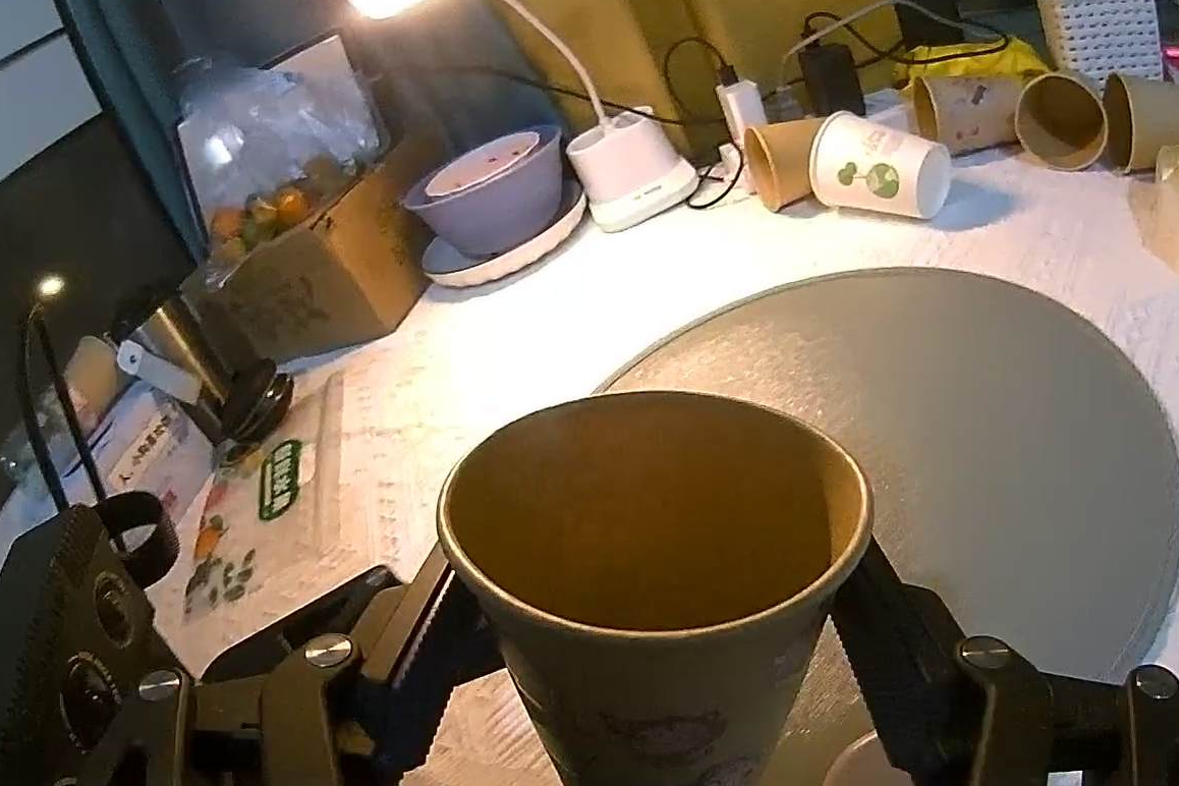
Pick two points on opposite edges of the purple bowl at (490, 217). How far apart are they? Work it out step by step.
Physical size: about 13.2 cm
Opposite edges: (429, 227), (562, 172)
Apparent size = sqrt((562 - 429)^2 + (227 - 172)^2) = 144 px
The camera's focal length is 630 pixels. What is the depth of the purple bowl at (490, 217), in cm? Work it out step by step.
Distance from the camera = focal length * physical size / apparent size = 630 * 13.2 / 144 = 57.8 cm
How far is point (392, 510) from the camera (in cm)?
35.5
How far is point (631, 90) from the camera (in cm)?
54.8
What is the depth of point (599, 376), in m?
0.390
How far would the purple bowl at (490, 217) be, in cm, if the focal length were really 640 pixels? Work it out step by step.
Distance from the camera = focal length * physical size / apparent size = 640 * 13.2 / 144 = 58.7 cm
